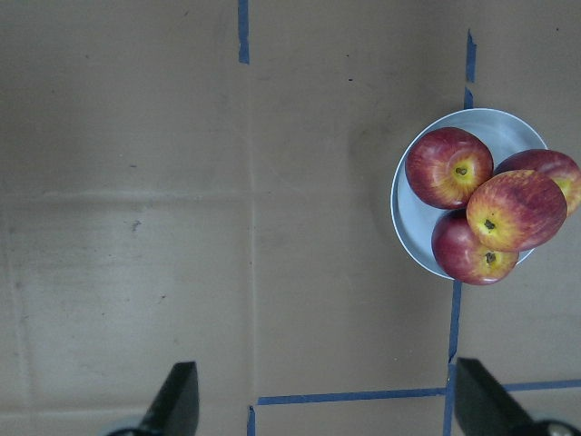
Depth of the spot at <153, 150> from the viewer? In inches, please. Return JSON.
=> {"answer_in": 16.7}
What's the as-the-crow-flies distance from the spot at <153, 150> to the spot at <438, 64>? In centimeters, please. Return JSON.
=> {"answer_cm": 30.6}
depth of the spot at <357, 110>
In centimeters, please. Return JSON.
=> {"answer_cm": 43.5}
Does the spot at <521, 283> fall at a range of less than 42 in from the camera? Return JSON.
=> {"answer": true}
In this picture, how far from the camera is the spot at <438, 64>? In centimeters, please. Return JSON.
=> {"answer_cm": 43.4}
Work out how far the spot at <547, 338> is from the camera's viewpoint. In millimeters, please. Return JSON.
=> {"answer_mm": 499}
